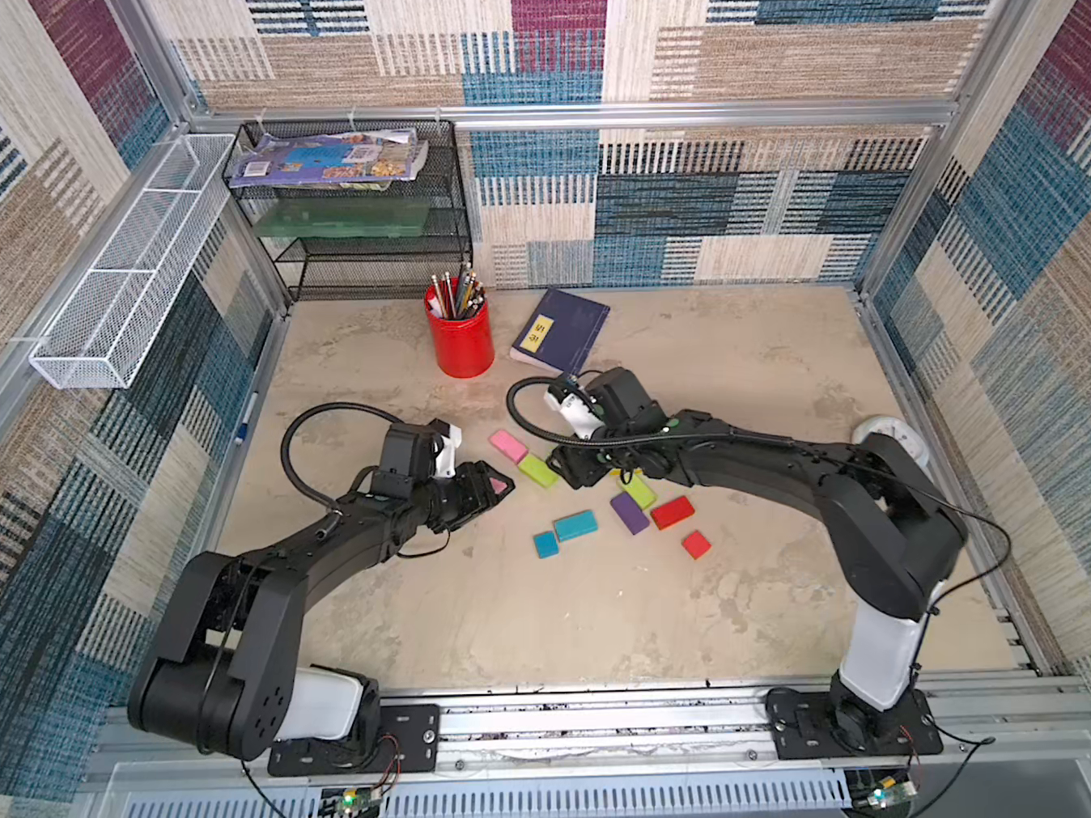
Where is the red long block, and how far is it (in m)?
(679, 508), 0.936 m
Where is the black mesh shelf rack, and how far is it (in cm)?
(335, 222), 95.3 cm
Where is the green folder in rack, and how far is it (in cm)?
(286, 218), 101.7 cm
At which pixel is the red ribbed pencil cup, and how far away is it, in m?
(464, 346), 1.081 m
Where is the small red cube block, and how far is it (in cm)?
(694, 543), 90.8 cm
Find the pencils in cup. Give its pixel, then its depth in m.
(461, 295), 1.047 m
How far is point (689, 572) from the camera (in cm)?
88.0
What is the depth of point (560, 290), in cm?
125.8
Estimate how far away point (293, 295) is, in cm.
111.3
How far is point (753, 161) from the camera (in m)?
1.063
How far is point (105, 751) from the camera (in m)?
0.767
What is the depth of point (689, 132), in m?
1.013
